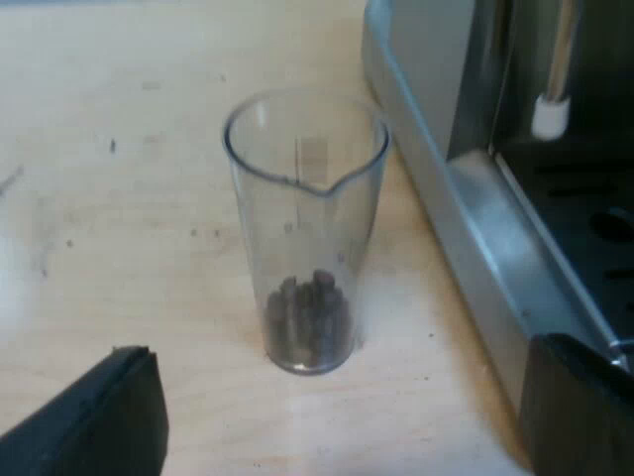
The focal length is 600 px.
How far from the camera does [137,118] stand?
1.237ft

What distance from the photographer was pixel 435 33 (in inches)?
10.89

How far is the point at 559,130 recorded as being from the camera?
23.9 cm

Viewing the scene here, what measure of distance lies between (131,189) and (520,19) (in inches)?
8.36

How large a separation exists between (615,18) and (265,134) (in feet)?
0.482

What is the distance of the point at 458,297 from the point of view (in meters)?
0.283

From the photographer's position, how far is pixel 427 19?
286mm

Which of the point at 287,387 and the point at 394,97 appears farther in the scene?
the point at 394,97

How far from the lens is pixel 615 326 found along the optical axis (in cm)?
20.4

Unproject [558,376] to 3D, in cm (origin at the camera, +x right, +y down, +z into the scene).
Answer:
(4.0, 2.1, 10.3)

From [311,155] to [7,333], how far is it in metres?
0.156

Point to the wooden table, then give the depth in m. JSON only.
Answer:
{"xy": [119, 198], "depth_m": 0.325}

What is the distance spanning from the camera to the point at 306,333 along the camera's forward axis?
0.757 feet

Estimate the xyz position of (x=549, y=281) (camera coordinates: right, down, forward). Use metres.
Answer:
(0.082, 0.010, 0.220)

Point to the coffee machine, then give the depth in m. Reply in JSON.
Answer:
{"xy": [466, 238], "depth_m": 0.252}

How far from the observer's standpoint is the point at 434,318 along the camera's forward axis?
274 millimetres

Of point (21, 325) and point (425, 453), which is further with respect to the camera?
point (21, 325)

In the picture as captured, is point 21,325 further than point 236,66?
No

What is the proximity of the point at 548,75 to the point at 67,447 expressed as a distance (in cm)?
21.7
